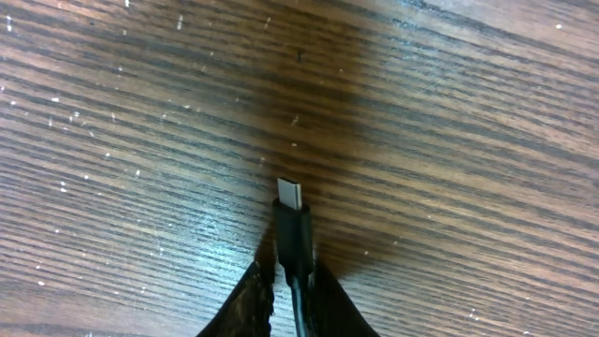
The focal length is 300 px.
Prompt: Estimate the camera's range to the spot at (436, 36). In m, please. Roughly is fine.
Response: 0.07 metres

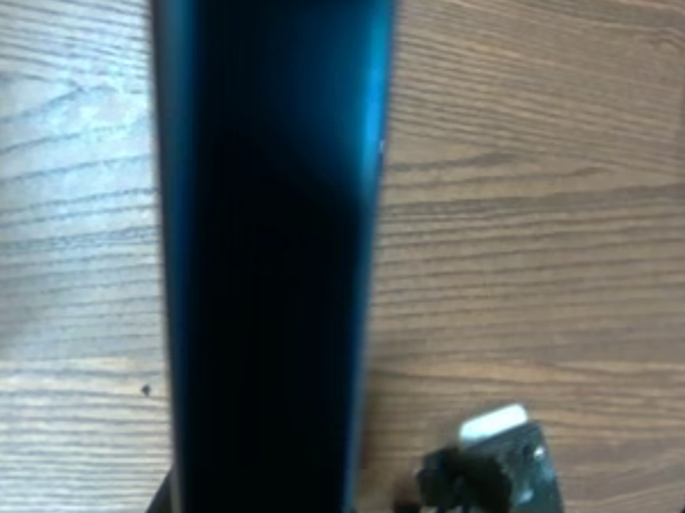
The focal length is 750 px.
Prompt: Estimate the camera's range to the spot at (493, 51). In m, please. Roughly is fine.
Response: 0.41 metres

